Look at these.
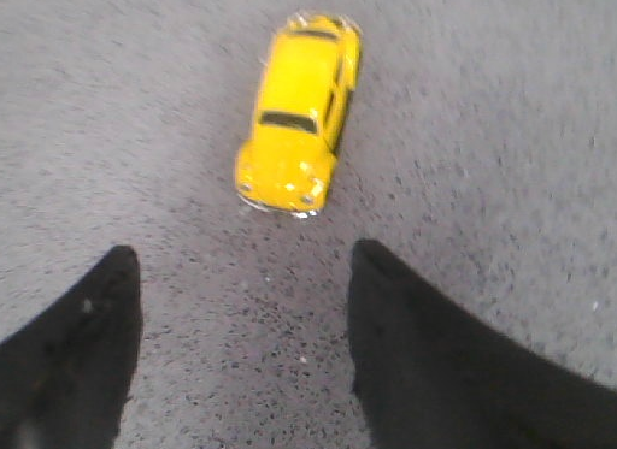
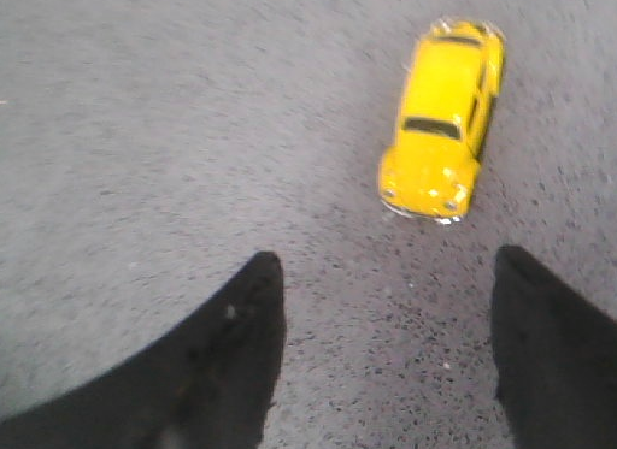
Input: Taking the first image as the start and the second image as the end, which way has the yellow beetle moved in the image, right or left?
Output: right
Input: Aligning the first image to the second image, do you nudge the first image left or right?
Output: right
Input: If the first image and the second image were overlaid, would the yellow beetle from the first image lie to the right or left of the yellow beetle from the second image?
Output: left
